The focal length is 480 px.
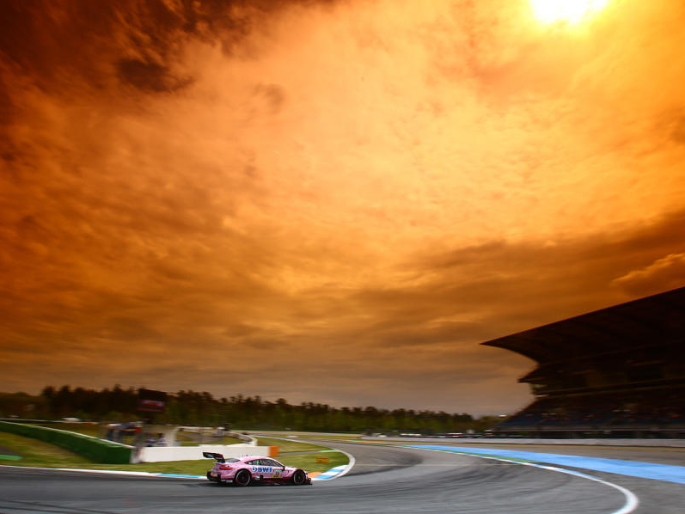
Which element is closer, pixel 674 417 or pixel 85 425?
pixel 674 417

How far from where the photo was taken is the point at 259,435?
7372 centimetres

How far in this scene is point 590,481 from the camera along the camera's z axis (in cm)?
1667

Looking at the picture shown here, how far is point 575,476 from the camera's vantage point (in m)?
18.4

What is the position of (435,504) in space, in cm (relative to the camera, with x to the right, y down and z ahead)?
(221, 595, 1153)

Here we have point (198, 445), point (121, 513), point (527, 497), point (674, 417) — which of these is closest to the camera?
point (121, 513)

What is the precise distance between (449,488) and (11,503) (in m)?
11.8

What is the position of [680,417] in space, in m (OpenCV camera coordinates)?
(27.80, 13.24, 40.65)

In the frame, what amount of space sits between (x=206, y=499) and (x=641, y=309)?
151 ft

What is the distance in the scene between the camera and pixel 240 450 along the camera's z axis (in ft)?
91.5

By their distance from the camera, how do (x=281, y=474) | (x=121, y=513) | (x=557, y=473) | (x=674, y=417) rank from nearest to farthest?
(x=121, y=513), (x=281, y=474), (x=557, y=473), (x=674, y=417)

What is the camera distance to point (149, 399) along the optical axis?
109 feet

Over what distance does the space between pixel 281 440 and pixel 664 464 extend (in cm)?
4302

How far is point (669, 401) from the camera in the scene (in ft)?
148

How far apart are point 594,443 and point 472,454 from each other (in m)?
13.4

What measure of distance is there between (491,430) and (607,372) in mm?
16076

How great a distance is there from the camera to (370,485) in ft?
52.0

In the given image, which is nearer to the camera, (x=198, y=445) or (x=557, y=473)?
(x=557, y=473)

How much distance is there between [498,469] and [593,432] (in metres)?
27.8

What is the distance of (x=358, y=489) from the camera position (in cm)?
1459

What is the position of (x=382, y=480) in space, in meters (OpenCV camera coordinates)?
(1.43, 8.23, 17.65)

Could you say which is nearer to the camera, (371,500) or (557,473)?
(371,500)

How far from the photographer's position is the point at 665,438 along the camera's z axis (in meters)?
35.9
